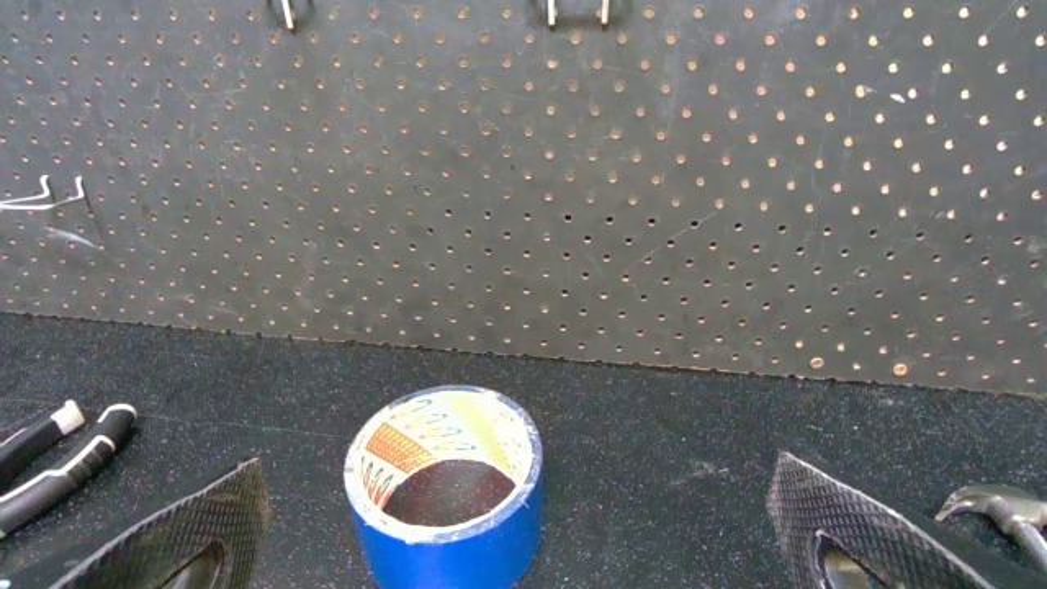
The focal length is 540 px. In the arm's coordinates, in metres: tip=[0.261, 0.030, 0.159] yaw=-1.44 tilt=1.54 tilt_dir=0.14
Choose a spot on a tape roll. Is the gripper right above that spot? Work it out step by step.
Tape roll: at (445, 490)
Where the gripper would land: below the image
Error right in the image ~ -0.044 m
Error up in the image ~ 0.125 m
Image right, in the arm's axes = (cos(yaw), sin(yaw)) = (cos(-1.44), sin(-1.44)) = (0.130, -0.991)
Image up, in the arm's axes = (-sin(yaw), cos(yaw)) = (0.991, 0.130)
Move = error right * image right + error up * image up = -0.044 * (0.130, -0.991) + 0.125 * (0.991, 0.130) = (0.118, 0.060) m
Target = tip + move = (0.261, 0.030) + (0.118, 0.060) = (0.379, 0.090) m
Distance to move = sqrt(0.118**2 + 0.060**2) = 0.132 m
Lined up (within 0.02 m)? 0.132 >= 0.02, so no
